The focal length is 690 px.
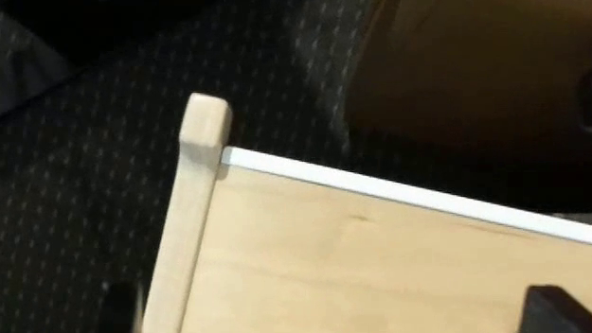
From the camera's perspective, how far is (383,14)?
622mm

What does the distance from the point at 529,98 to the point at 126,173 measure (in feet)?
2.169

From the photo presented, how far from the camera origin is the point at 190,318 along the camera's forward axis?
330 mm

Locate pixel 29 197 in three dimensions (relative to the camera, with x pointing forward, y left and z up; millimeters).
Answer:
(1043, 415, -47)

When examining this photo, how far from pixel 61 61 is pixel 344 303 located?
2.656ft

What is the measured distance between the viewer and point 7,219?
1.040 m

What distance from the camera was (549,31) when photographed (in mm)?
391

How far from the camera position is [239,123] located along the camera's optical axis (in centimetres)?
106.0

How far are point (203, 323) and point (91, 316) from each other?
77.4 centimetres

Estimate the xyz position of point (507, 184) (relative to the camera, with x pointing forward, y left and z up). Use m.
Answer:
(1.071, -0.306, -0.028)

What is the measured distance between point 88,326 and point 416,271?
823 mm

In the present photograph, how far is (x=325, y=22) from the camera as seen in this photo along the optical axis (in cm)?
106.9

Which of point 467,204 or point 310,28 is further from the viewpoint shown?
point 310,28

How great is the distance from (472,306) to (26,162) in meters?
0.876

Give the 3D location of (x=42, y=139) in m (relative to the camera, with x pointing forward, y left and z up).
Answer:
(1.050, 0.395, 0.043)

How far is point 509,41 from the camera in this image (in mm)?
427

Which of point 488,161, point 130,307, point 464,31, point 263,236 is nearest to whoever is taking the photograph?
point 130,307

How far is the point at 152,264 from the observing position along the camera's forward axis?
1.045 metres

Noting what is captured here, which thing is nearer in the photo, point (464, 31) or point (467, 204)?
point (467, 204)

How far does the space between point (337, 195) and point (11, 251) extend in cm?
85.0

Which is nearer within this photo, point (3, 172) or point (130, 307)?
point (130, 307)

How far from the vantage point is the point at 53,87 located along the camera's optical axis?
103.0 centimetres

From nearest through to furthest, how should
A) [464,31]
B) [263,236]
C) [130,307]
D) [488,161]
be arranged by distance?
[130,307] → [263,236] → [464,31] → [488,161]
